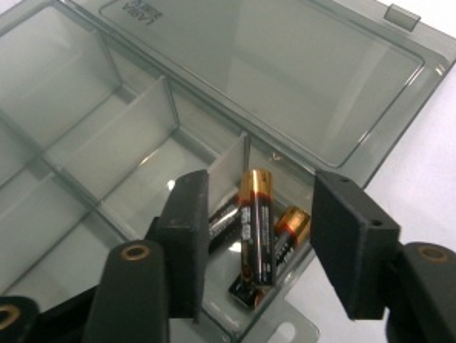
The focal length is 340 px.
**Teleop here, how wide is the battery at x=255, y=186 so I can set the jaws (cm)? Leave out the unit.**
1.2

**Estimate the physical length of the battery at x=255, y=186 from the picture. [cm] Leave out the unit.**
4.8

**Between the battery at x=255, y=186 and the lid at x=326, y=69, which is at greater depth?**
lid

